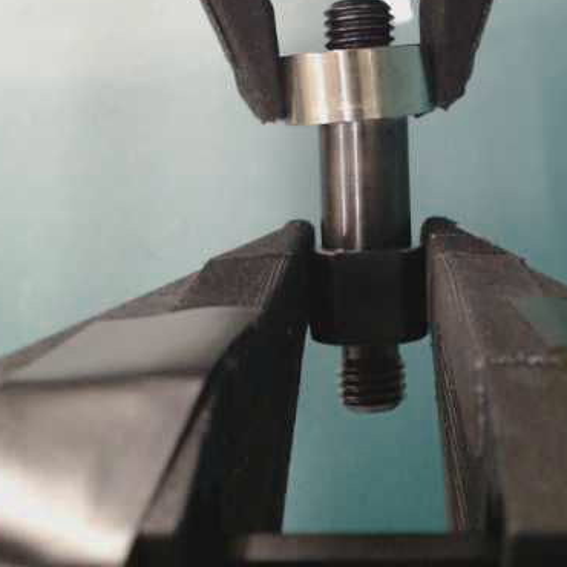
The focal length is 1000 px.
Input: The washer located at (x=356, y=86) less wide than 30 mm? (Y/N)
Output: Y
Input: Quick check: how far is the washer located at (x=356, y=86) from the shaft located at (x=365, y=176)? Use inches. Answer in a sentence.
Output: Measured in 3D, the distance from the washer located at (x=356, y=86) to the shaft located at (x=365, y=176) is 0.6 in.
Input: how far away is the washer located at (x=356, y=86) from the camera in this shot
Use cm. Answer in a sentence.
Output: In this image, the depth of the washer located at (x=356, y=86) is roughly 15.5 cm.
